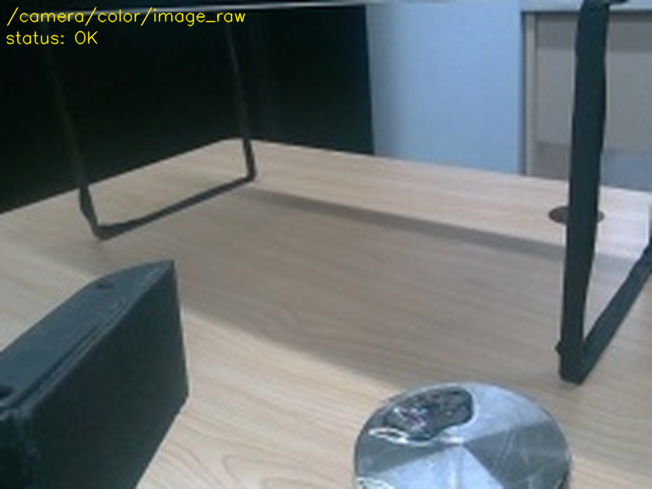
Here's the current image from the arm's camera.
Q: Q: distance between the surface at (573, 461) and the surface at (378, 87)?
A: 2108mm
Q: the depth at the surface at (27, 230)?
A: 803mm
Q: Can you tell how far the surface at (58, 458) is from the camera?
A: 70mm
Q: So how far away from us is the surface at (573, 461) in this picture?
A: 334mm
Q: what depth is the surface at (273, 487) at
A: 346mm
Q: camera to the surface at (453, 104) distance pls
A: 2114mm
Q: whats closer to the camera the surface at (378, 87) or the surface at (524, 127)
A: the surface at (524, 127)
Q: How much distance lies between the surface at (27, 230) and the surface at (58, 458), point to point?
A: 806mm
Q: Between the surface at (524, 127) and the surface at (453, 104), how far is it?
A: 282mm
